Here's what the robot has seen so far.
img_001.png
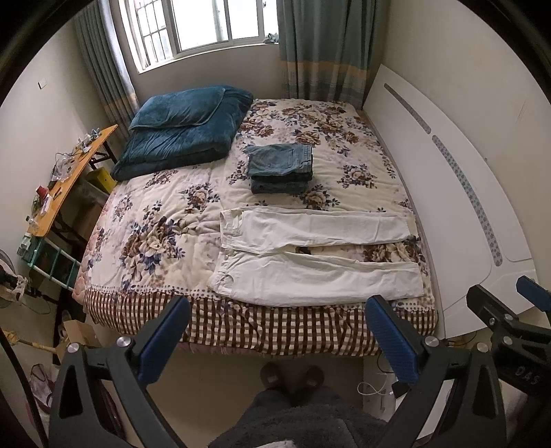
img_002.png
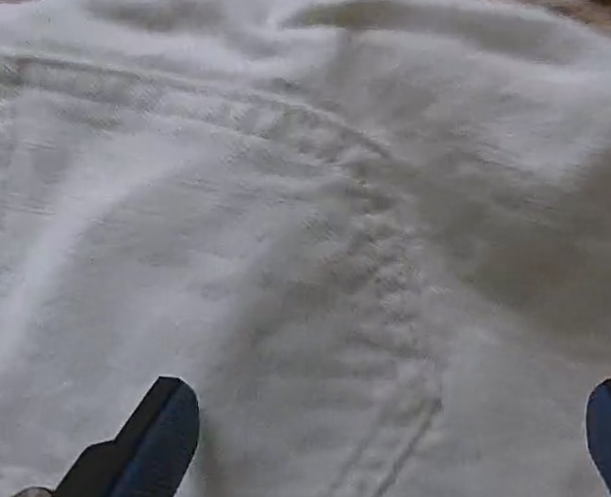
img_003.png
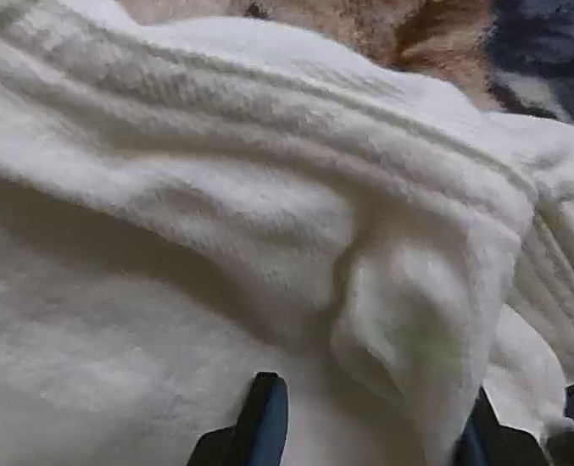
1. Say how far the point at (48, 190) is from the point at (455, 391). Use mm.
about 89 millimetres
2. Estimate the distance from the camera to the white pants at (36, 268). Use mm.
about 102 millimetres
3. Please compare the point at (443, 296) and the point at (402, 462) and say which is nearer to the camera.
the point at (443, 296)
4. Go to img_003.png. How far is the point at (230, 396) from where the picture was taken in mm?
about 114 millimetres
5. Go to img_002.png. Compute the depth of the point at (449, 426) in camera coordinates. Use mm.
about 124 millimetres
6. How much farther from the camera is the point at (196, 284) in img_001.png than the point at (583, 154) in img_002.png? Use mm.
600 millimetres
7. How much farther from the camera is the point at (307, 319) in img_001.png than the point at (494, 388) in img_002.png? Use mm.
514 millimetres
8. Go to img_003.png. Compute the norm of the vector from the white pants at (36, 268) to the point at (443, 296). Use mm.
about 84 millimetres
